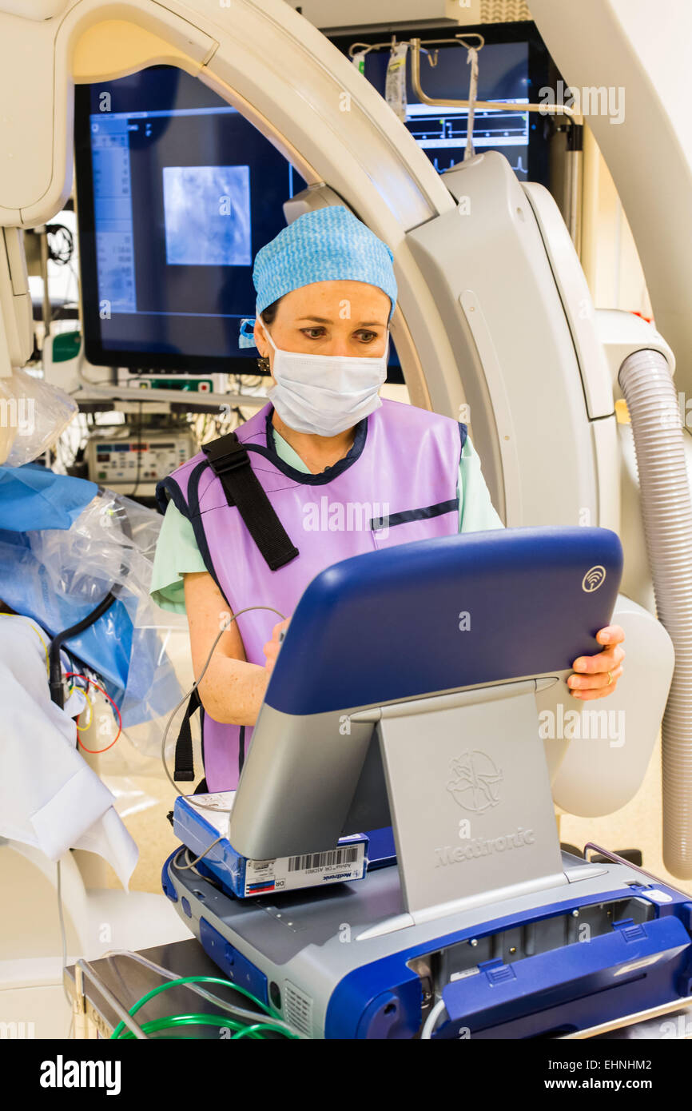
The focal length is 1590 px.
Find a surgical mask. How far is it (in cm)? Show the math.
Position in the image: (325, 389)
Edge pixels: (268, 391), (381, 384)
Span in the image = √((381 − 268)² + (391 − 384)²) = 113 px
Actual span ≈ 16.5 cm
Depth = focal length × actual span / span in the image = 1590 × 16.5 / 113 = 232.2 cm
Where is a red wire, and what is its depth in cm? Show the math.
Position in the image: (111, 702)
Edge pixels: (85, 675), (107, 751)
Span in the image = √((107 − 85)² + (751 − 675)²) = 79 px
Actual span ≈ 14.1 cm
Depth = focal length × actual span / span in the image = 1590 × 14.1 / 79 = 283.8 cm
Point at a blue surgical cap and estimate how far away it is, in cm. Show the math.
Position in the image: (319, 259)
Edge pixels: (252, 280), (380, 239)
Span in the image = √((380 − 252)² + (280 − 239)²) = 134 px
Actual span ≈ 19.3 cm
Depth = focal length × actual span / span in the image = 1590 × 19.3 / 134 = 229.0 cm
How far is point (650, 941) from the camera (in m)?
1.820
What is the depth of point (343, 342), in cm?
229.7
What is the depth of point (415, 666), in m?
1.780
